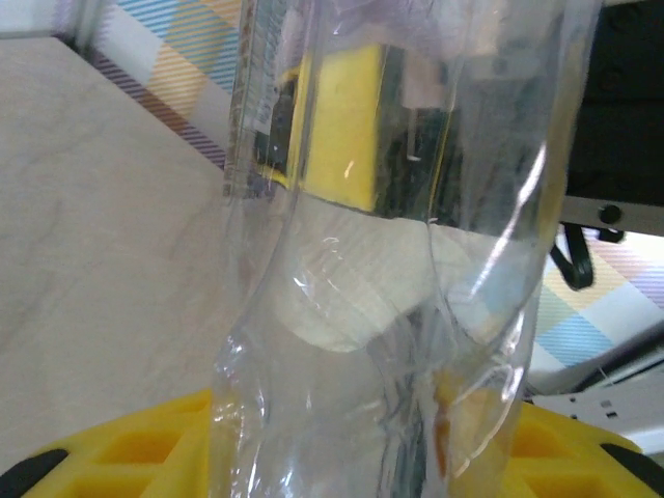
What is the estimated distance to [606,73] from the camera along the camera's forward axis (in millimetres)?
116

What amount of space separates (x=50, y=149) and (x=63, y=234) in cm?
12.9

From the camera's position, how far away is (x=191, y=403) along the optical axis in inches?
3.11

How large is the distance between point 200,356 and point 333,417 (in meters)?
0.389

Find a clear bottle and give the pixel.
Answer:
(394,311)

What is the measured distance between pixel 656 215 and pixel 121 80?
0.772 m

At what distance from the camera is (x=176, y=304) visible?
0.428 meters

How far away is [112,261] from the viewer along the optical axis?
416mm

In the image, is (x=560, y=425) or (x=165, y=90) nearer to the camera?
(x=560, y=425)

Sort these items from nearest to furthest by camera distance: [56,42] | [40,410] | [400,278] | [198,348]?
1. [400,278]
2. [40,410]
3. [198,348]
4. [56,42]

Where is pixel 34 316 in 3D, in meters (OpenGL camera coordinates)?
(-0.245, -0.056, -0.339)

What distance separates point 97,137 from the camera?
0.519 metres

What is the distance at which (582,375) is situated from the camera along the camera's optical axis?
718 mm

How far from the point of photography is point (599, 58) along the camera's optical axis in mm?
116

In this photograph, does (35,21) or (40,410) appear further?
(35,21)

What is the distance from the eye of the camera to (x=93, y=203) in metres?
0.450

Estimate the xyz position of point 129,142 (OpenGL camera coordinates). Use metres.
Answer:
(-0.266, 0.146, -0.547)
